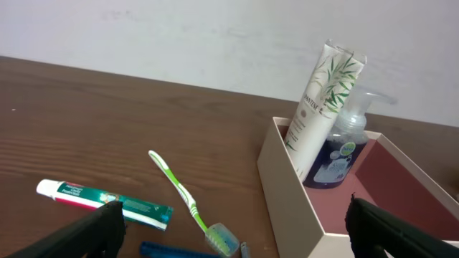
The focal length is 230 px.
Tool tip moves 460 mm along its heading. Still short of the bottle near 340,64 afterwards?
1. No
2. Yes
1.

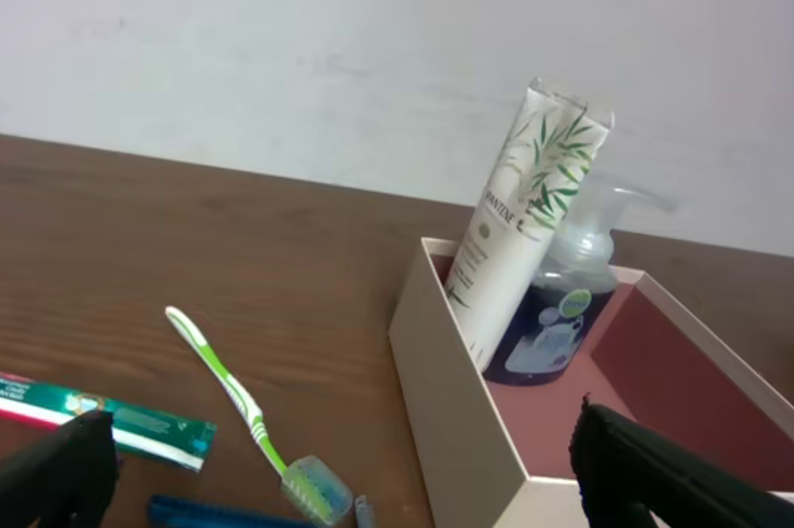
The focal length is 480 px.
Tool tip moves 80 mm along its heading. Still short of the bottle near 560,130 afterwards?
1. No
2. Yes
2.

